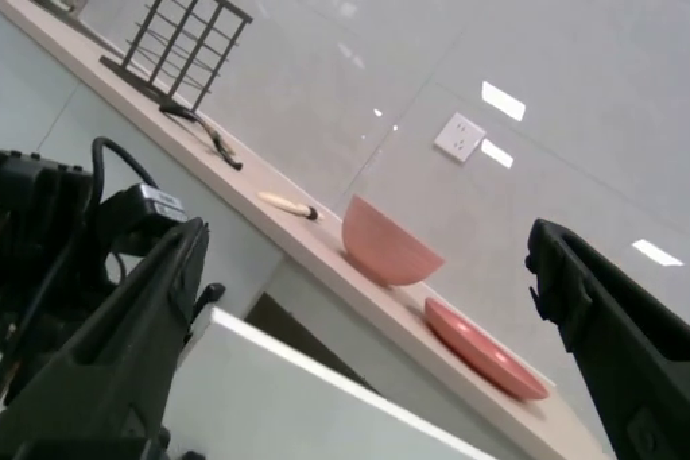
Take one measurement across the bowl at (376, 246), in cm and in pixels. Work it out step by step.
True span ≈ 12.1 cm
Opposite edges: (343, 221), (421, 280)
Apparent span = √((421 - 343)² + (280 - 221)²) = 98 px
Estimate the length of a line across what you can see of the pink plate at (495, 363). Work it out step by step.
True span ≈ 13.9 cm
Opposite edges: (425, 307), (537, 398)
Apparent span = √((537 - 425)² + (398 - 307)²) = 144 px
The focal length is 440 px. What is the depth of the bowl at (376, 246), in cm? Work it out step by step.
Depth = focal length × true span / apparent span = 440 × 12.1 / 98 = 54.3 cm
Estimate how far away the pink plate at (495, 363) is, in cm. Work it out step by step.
Depth = focal length × true span / apparent span = 440 × 13.9 / 144 = 42.5 cm
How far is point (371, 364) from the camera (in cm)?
40.9
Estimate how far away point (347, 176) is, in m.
1.06
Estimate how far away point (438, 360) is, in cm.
38.0
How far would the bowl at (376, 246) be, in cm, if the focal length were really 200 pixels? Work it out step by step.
Depth = focal length × true span / apparent span = 200 × 12.1 / 98 = 24.7 cm
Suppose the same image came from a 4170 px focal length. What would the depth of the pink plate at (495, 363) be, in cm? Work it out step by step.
Depth = focal length × true span / apparent span = 4170 × 13.9 / 144 = 402.5 cm
